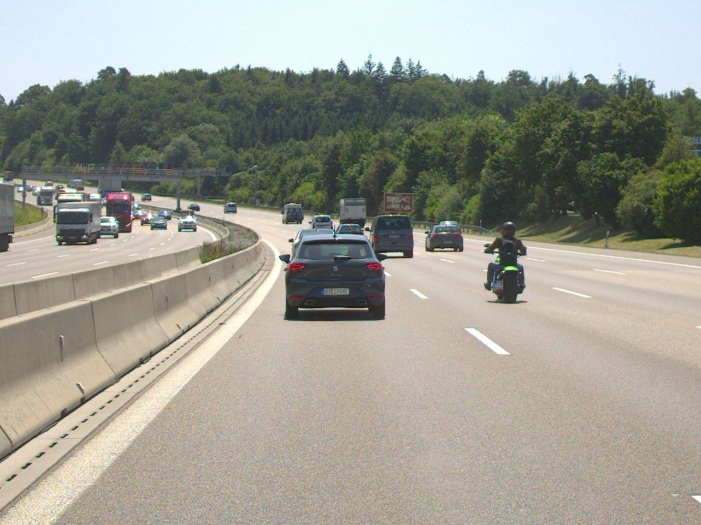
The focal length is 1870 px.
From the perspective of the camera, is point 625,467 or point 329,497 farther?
point 625,467

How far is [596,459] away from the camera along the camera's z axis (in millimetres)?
12419

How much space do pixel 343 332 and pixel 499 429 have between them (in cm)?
1295

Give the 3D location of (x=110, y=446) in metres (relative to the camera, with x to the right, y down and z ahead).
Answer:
(-1.66, 1.27, 12.98)

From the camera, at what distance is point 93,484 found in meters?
11.1

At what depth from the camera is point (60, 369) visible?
15.1 m

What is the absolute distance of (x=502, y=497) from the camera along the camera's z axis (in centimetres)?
1059

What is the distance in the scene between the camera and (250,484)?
11006 mm

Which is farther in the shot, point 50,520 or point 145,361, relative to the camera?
point 145,361

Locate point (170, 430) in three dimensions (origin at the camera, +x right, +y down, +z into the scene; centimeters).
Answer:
(-134, 125, 1393)

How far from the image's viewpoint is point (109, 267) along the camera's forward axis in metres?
33.0

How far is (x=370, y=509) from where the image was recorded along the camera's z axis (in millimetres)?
10049

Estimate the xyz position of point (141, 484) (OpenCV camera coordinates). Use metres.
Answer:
(-1.23, 1.30, 11.03)

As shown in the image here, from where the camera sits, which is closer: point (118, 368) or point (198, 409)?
point (198, 409)

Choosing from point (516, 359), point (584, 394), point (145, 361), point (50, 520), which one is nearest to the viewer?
point (50, 520)

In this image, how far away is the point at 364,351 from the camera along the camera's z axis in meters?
22.9

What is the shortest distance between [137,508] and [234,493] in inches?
32.1

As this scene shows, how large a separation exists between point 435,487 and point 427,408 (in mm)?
4826

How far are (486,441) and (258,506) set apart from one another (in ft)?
11.6

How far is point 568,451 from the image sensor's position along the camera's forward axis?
12.8 m

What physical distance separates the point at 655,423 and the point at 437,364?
6.14 m

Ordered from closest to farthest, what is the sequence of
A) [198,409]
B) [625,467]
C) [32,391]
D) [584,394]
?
[625,467], [32,391], [198,409], [584,394]

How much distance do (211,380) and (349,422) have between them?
409cm
